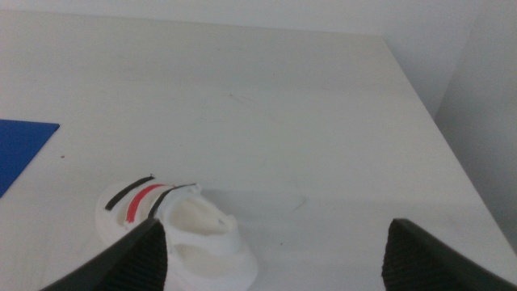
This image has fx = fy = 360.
Moving straight along its axis, the tool tip reaches the level of the shoe at (174, 226) after 10.2 cm.
The TCP must translate sideways to align with the shoe at (174, 226), by 6.0 cm left.
